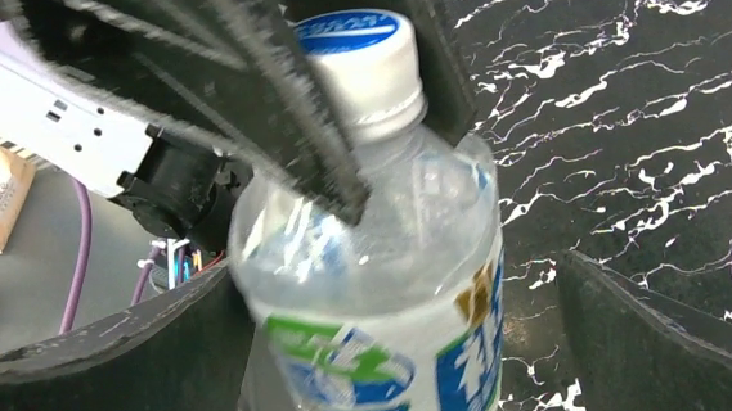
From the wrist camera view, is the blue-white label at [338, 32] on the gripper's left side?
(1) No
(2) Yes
2

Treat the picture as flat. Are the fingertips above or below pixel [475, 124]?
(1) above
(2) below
2

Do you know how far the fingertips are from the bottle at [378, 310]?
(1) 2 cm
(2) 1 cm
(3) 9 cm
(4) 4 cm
4

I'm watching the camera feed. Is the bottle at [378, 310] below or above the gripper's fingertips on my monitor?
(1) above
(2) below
2

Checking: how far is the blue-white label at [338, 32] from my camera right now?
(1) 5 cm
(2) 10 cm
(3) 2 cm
2

